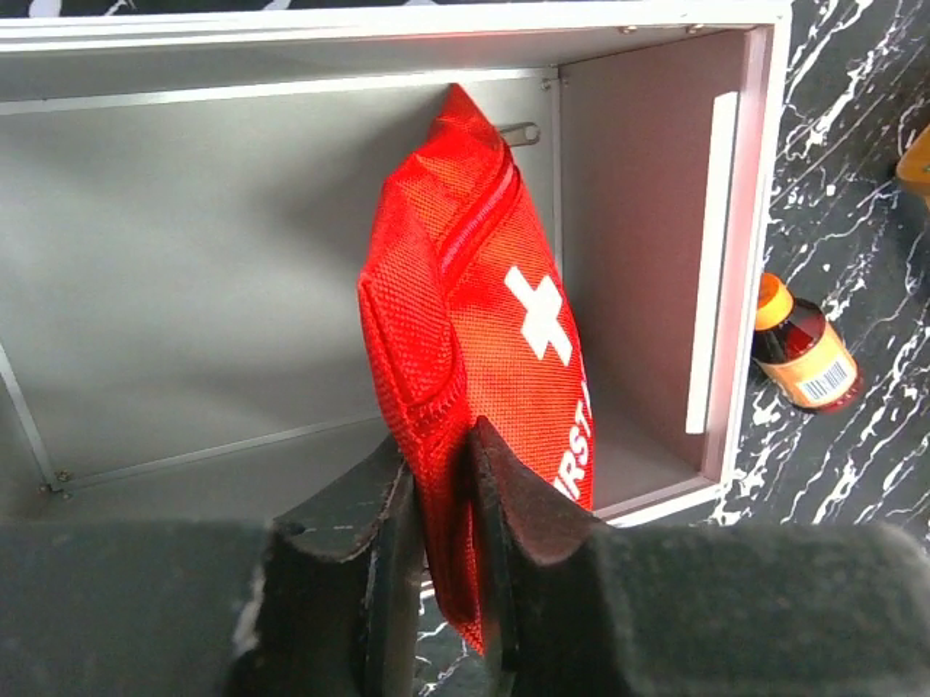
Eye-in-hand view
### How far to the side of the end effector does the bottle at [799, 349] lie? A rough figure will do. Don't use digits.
nineteen centimetres to the right

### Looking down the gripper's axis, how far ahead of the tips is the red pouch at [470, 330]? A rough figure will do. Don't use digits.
three centimetres

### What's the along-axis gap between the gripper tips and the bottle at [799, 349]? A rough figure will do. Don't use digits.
twelve centimetres

